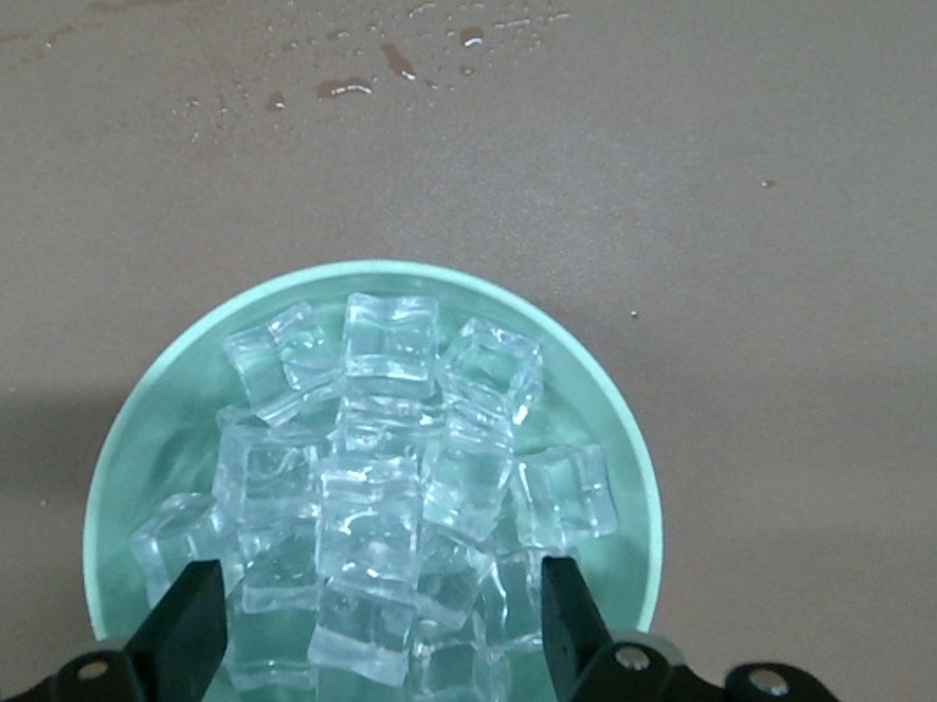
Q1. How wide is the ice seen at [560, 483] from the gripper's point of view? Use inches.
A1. 0.9

